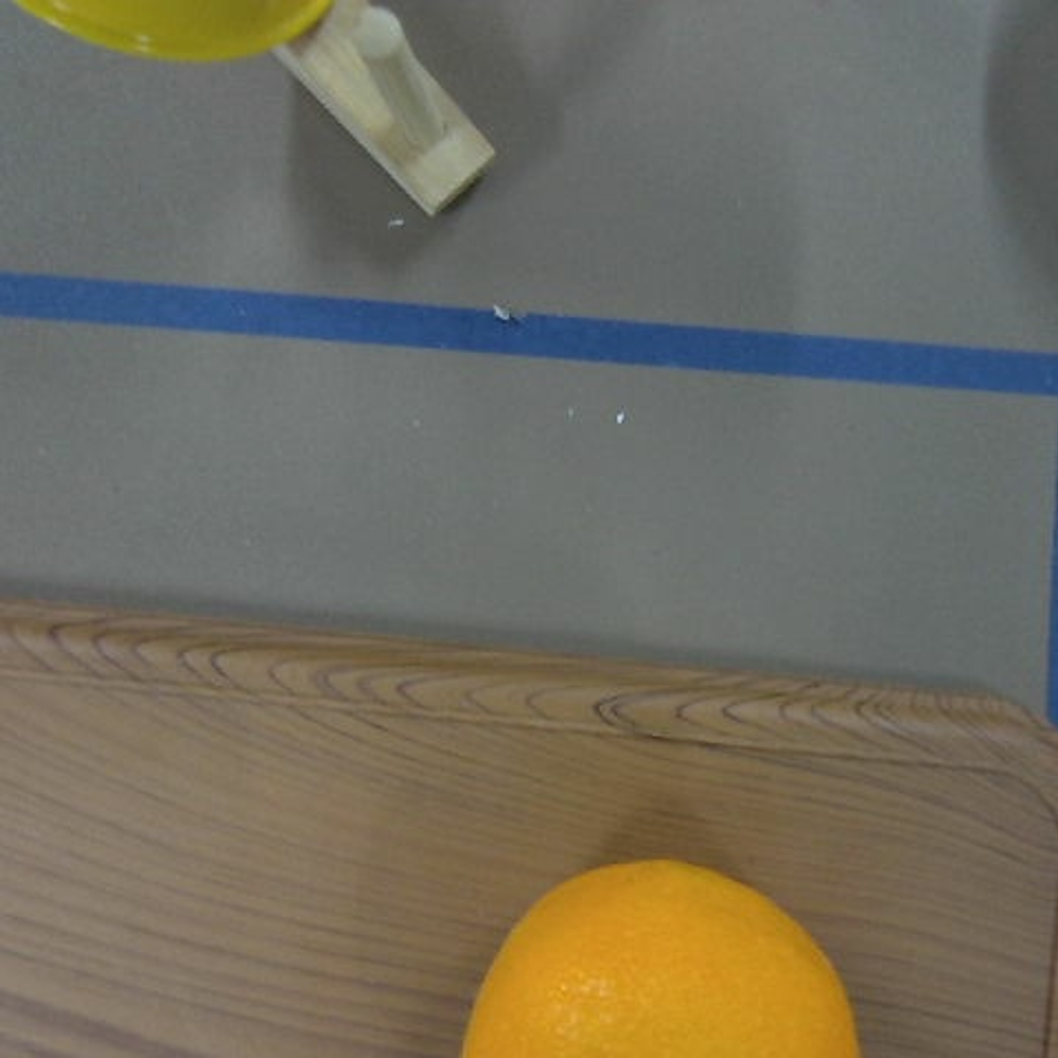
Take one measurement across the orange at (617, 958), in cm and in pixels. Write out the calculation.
Real span ≈ 6.1 cm
Opposite edges: (497, 958), (825, 958)
Apparent span = 825 - 497 = 328 px
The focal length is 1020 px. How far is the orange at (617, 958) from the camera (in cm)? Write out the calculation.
Depth = focal length * real span / apparent span = 1020 * 6.1 / 328 = 19.0 cm
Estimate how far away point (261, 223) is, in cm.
23.3
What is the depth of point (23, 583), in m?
0.228
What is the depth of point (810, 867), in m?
0.223
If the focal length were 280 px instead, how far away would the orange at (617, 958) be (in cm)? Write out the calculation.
Depth = focal length * real span / apparent span = 280 * 6.1 / 328 = 5.2 cm
